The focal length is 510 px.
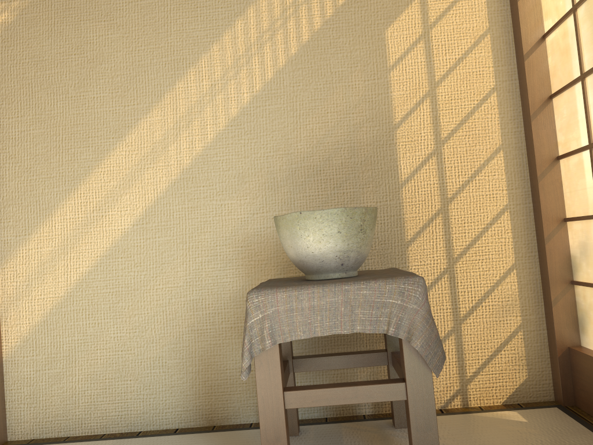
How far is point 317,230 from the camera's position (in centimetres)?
161

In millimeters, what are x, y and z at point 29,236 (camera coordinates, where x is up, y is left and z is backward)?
(-60, 1169, -2246)

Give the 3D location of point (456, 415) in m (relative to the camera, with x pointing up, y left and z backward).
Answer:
(-0.75, -0.62, -2.00)

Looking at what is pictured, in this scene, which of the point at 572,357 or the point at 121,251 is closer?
the point at 572,357

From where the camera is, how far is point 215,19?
2245 millimetres

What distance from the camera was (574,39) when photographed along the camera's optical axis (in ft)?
6.13

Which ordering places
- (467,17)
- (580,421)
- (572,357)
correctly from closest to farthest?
(580,421), (572,357), (467,17)

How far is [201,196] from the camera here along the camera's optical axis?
7.26 ft

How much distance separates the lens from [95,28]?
7.46 ft

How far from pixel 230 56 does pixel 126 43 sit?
1.54 feet

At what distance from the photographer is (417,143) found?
7.14ft

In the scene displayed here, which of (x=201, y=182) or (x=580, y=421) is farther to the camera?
(x=201, y=182)

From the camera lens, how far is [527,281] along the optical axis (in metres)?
2.13

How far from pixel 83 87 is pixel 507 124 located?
72.4 inches

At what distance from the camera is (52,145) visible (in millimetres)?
2258

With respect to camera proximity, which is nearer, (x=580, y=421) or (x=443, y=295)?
(x=580, y=421)

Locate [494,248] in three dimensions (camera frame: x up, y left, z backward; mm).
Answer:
(-110, -824, -2139)

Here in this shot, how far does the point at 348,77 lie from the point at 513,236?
38.0 inches

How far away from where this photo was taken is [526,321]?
2118 mm

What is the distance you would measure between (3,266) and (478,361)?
2.07m

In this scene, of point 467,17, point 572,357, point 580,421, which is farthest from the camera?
point 467,17

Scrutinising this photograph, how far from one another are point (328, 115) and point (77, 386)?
1.58m

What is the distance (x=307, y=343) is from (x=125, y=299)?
803 mm
